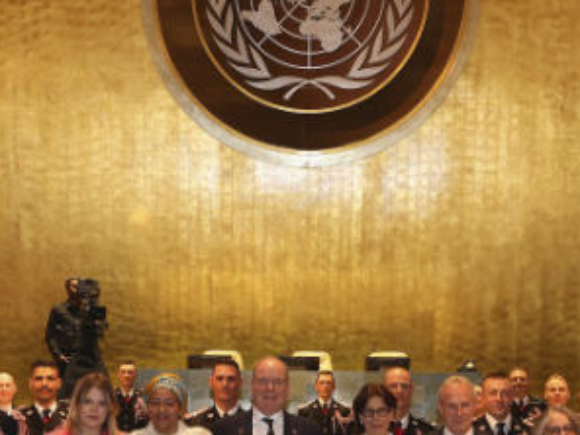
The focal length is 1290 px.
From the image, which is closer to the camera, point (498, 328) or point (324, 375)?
point (324, 375)

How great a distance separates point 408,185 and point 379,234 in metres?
0.51

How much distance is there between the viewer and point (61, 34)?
11.6 metres

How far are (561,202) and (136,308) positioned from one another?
3.90 meters

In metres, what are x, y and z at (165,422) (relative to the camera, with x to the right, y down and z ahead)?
(-0.51, 0.84, 5.24)

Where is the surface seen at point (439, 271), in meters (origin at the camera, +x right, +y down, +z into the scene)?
(1.34, 0.48, 11.48)

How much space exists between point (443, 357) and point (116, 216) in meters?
3.18

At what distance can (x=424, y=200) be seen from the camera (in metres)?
11.5

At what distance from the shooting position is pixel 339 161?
1163 cm

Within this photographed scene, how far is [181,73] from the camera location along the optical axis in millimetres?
11653

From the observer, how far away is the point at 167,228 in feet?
38.0

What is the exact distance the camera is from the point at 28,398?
11544 millimetres

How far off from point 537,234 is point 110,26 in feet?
13.9

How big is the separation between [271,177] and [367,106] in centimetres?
107

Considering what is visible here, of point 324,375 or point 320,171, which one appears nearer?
point 324,375

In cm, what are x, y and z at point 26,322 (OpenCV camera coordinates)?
(-234, 93, 1148)

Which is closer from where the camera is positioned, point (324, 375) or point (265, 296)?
point (324, 375)

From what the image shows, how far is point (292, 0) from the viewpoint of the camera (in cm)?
1167

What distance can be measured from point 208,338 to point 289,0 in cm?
310

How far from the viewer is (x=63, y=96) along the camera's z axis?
1161 centimetres

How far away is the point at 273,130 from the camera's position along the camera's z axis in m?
11.7
